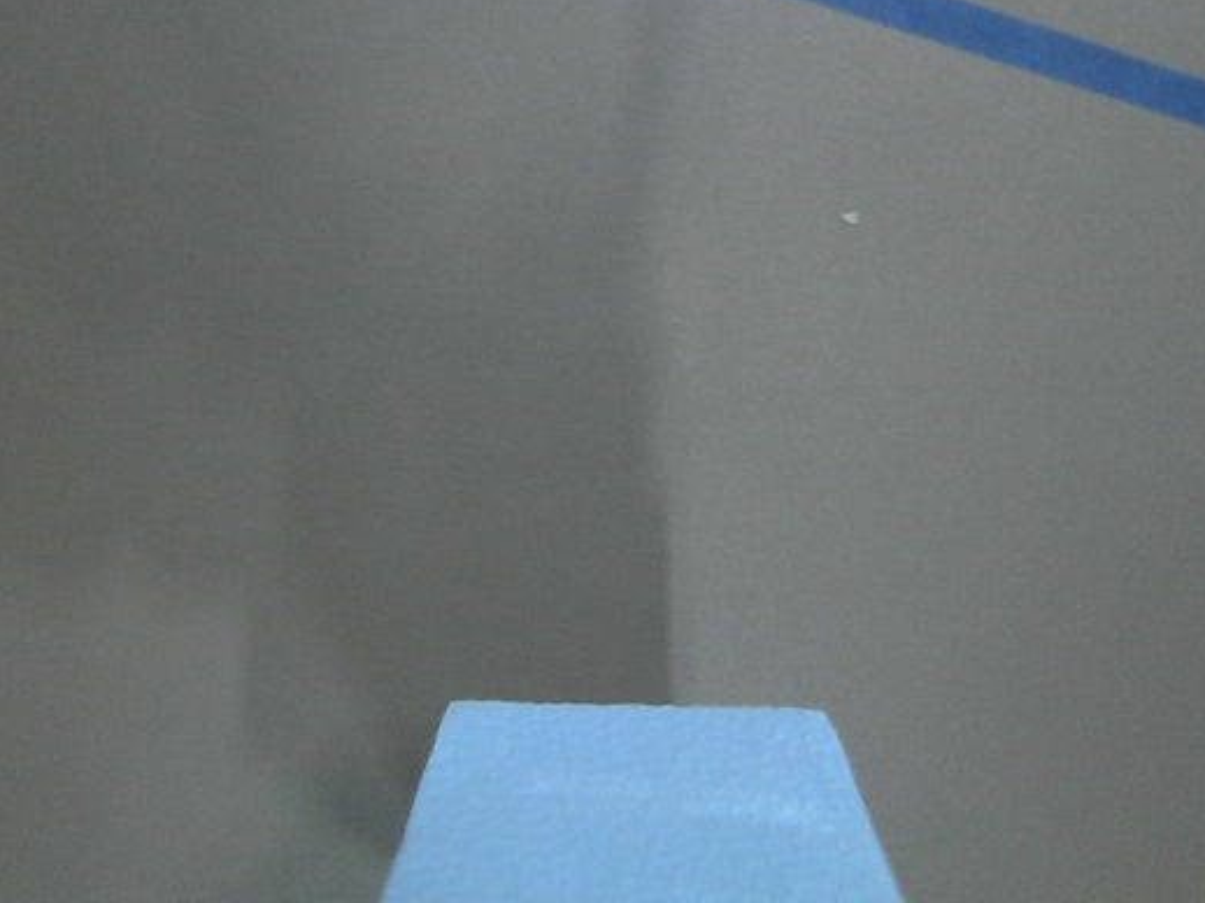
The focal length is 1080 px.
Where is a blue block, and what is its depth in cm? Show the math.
Position in the image: (564, 804)
Opposite edges: (417, 802), (861, 802)
Span in pixels = 861 − 417 = 444 px
Physical span ≈ 5.5 cm
Distance from the camera = focal length × physical span / span in pixels = 1080 × 5.5 / 444 = 13.4 cm
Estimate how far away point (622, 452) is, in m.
0.197
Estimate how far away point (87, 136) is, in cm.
18.1
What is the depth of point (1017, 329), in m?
0.215
